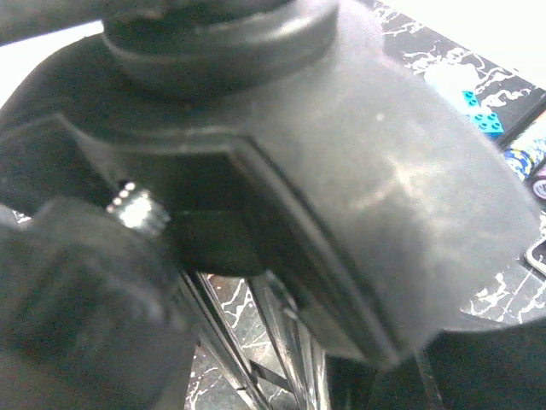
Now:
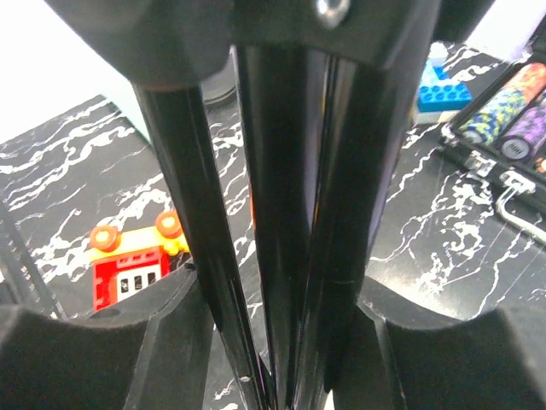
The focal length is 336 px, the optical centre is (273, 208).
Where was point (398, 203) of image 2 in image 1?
hidden
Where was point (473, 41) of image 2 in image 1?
[506, 62]
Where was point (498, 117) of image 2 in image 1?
[531, 154]
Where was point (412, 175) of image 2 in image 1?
hidden
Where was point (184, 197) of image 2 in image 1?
moved
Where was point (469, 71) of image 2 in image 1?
[500, 96]
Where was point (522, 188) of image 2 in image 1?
out of view
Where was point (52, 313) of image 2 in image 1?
hidden
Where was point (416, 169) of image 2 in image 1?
hidden
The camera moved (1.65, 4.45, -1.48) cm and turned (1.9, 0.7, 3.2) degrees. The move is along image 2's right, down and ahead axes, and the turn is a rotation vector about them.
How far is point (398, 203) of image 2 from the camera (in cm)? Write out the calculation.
Same point in image 1: hidden, so can't triangulate
Estimated depth ~ 39.3 cm
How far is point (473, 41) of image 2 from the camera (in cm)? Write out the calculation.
Same point in image 1: (506, 62)
Lens distortion: small
Without the rotation = (506, 62) rotated by (-1.9, -0.7, -3.2) degrees = (489, 64)
Shift in y = 64 - 41 = 23 px
Pixels from centre = 64 - 208 = -144 px
Depth = (focal length * move down - pixels from centre * move ahead) / shift = (336 * 4.45 - (-144) * (-1.48)) / 23 = (1495.2 - 213.12) / 23 = 1282.08 / 23 = 55.7 cm
